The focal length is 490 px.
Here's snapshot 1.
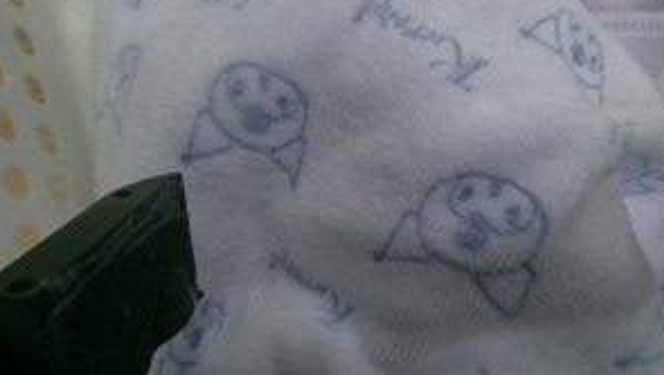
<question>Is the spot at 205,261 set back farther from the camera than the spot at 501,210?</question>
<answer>yes</answer>
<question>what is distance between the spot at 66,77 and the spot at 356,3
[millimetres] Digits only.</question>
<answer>108</answer>
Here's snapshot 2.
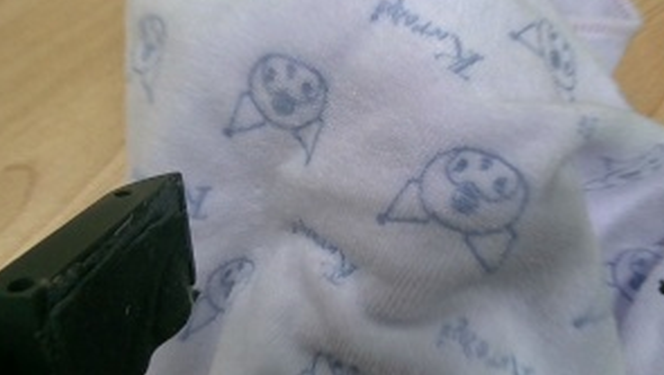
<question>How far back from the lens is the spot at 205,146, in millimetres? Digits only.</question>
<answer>120</answer>
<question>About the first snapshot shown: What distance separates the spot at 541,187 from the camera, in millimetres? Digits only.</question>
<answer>78</answer>
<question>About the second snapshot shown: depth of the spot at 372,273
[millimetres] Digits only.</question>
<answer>94</answer>
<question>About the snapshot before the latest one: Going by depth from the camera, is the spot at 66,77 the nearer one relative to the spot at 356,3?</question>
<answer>no</answer>
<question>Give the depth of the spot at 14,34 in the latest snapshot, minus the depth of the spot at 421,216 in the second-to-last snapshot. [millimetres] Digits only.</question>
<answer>84</answer>
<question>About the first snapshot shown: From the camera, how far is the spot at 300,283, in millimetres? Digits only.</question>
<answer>97</answer>
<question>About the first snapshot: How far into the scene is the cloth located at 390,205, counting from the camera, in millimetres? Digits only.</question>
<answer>86</answer>
